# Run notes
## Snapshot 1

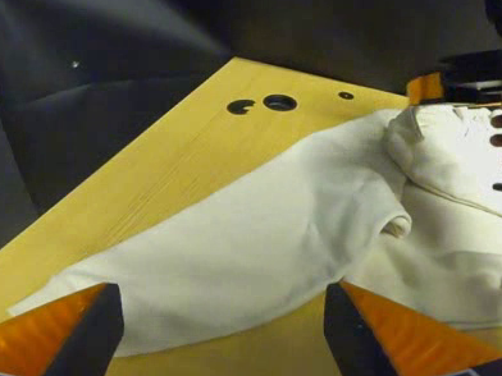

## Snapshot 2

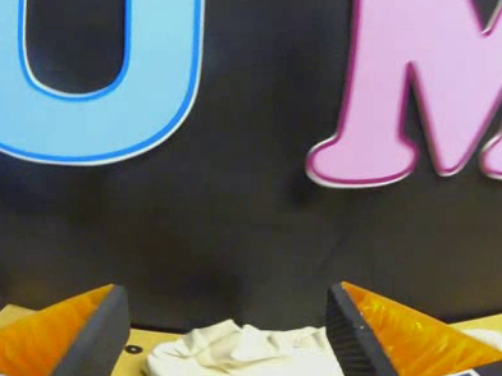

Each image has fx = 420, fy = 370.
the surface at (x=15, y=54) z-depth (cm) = 33.5
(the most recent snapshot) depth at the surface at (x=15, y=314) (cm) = 58.8
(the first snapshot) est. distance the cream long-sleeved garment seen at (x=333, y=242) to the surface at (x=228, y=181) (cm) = 16.3
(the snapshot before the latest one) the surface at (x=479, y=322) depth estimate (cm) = 33.6
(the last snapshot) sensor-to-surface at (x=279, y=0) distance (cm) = 32.5
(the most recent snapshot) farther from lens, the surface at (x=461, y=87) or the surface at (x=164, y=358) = surface at (x=164, y=358)
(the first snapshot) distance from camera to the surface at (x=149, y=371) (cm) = 29.5
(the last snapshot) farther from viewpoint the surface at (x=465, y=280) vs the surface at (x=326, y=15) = surface at (x=465, y=280)
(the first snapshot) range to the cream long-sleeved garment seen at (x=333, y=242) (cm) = 41.7
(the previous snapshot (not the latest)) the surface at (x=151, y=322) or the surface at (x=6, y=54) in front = surface at (x=151, y=322)
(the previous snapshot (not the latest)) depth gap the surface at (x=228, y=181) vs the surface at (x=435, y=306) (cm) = 15.5
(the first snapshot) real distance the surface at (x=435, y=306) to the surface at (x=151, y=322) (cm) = 25.7
